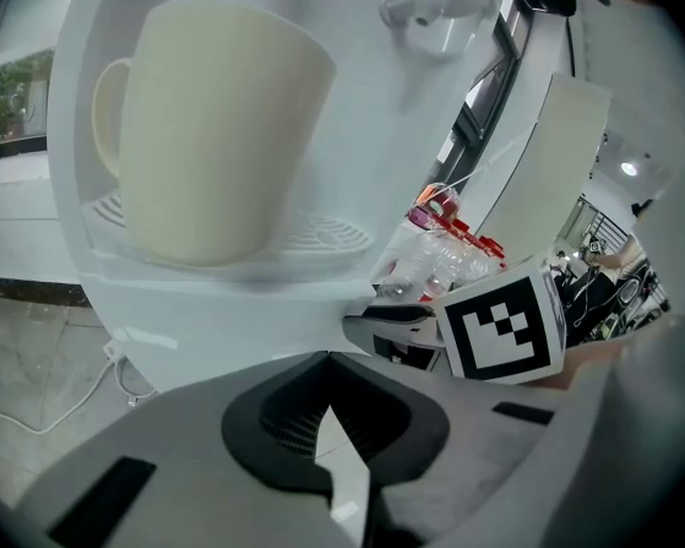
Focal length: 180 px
Which would the camera see as farther away: pixel column 264, row 184 or the cream mug @ column 213, row 121?

pixel column 264, row 184

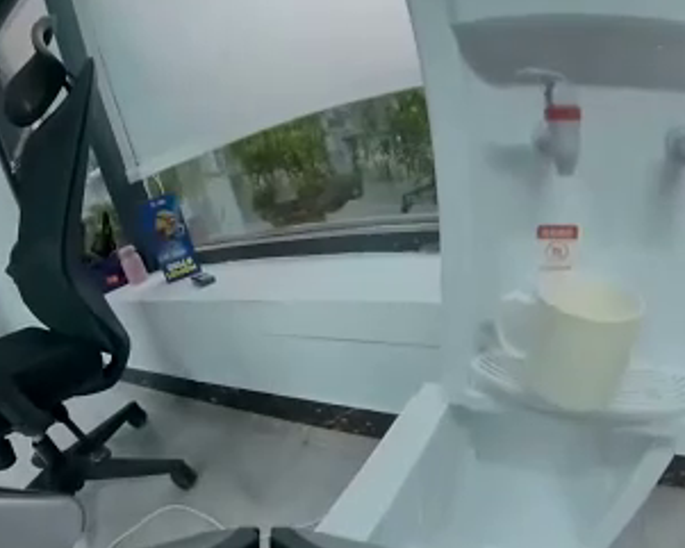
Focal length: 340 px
Which would the camera see as farther away: the cup @ column 581, row 339 or pixel column 574, row 419?

pixel column 574, row 419

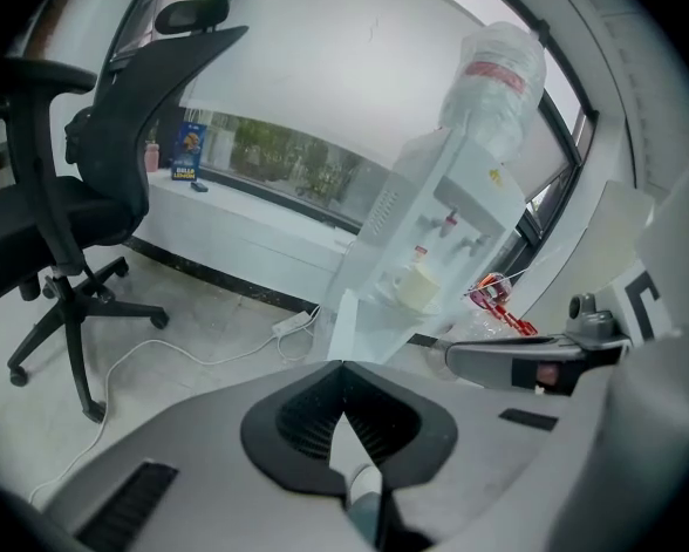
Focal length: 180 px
Which would the camera see as farther away: pixel column 280, row 397 or pixel column 286, row 288?

pixel column 286, row 288

